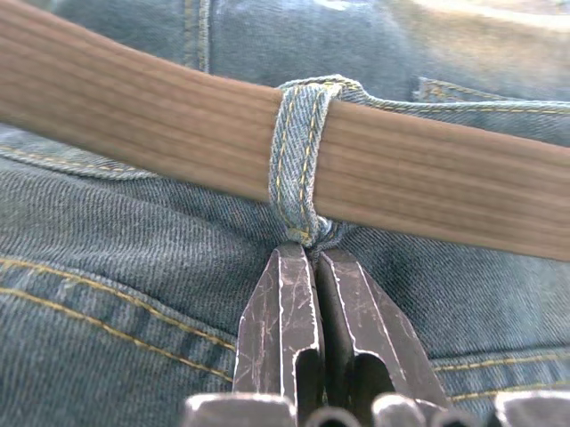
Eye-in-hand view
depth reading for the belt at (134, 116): 0.091m
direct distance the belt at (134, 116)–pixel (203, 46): 0.055m
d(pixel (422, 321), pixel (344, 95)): 0.067m
